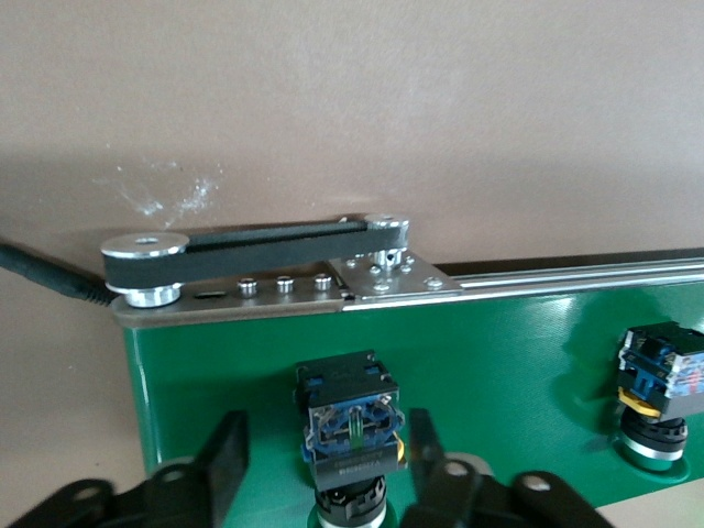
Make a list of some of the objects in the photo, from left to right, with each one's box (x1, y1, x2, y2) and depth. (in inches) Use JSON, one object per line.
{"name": "black timing belt", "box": [103, 222, 404, 289], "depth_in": 6.0}
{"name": "green metal panel", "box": [125, 284, 704, 527], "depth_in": 8.2}

